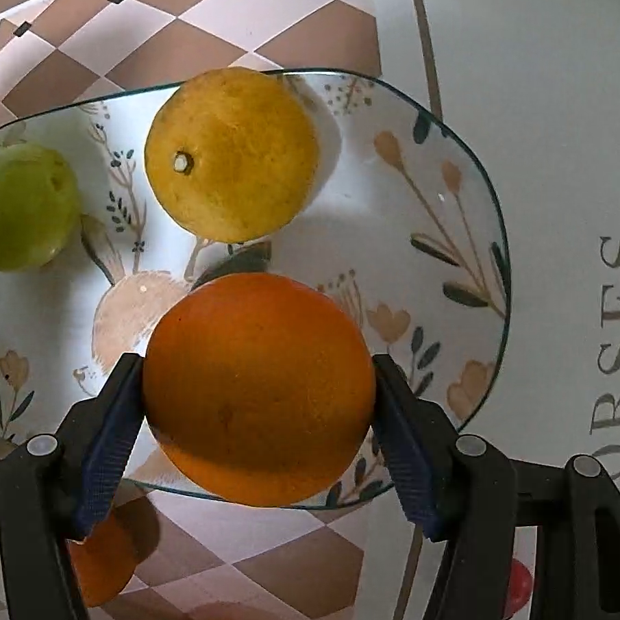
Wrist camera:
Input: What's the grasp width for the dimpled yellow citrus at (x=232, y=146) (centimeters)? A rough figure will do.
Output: Around 5 cm.
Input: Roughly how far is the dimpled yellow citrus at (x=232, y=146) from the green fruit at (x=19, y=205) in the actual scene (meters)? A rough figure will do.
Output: Around 0.09 m.
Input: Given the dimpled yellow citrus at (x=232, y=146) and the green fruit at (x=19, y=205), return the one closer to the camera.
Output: The dimpled yellow citrus.
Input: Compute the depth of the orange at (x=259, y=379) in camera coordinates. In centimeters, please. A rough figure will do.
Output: Around 9 cm.
